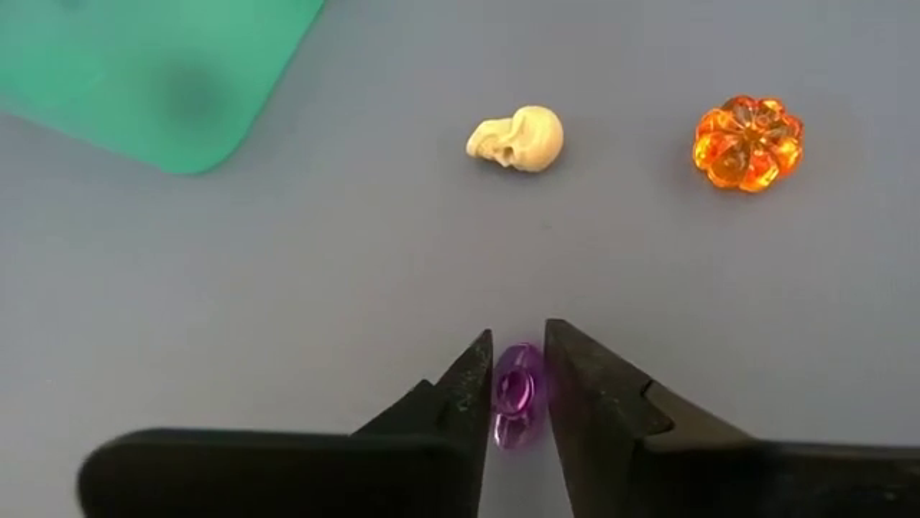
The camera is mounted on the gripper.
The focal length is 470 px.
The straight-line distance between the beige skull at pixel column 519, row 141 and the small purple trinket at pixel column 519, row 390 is 6.1cm.
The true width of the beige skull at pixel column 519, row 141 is 1.5cm.
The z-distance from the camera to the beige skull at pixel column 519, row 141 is 11.8cm.
